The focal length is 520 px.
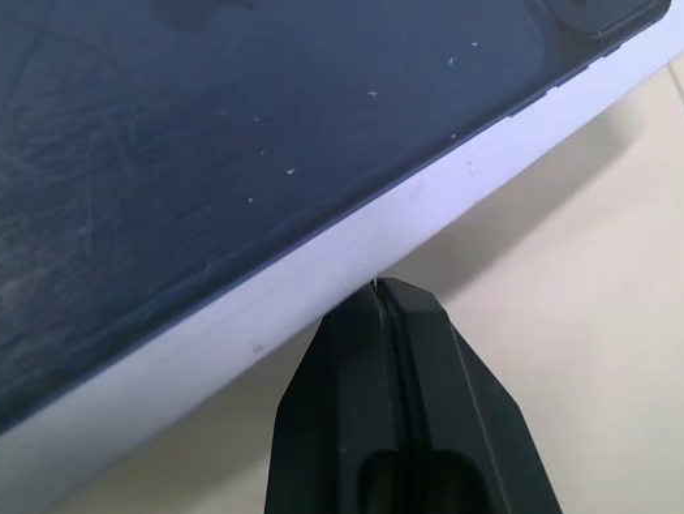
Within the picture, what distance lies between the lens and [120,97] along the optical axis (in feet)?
0.23

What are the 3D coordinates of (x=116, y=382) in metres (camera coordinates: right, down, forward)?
(-0.027, 0.015, 0.061)

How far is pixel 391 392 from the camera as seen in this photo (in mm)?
66

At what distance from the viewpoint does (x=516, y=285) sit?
0.456ft

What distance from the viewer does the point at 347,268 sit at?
7.3 cm

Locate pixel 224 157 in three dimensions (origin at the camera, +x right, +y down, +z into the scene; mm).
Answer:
(-17, -14, 73)

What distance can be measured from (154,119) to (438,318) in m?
0.05

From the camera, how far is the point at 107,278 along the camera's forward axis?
0.213ft

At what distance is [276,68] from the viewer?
80mm

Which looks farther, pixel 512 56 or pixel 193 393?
pixel 512 56

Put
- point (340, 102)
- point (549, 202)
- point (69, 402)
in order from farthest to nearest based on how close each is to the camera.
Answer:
point (549, 202) > point (340, 102) > point (69, 402)

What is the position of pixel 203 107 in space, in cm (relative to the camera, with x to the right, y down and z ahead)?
(-2.0, -2.2, 7.4)

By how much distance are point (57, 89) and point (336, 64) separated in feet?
0.14

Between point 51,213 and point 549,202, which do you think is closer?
point 51,213

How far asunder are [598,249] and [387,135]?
103 millimetres

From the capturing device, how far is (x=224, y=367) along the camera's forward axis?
2.55 inches

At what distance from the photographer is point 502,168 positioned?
8.8 cm

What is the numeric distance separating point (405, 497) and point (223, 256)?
0.04m

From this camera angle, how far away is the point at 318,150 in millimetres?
79

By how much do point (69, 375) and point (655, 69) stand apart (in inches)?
4.86

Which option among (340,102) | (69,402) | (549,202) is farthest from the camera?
(549,202)

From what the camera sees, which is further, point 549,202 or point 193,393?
point 549,202

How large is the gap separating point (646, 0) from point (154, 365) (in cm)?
12.3
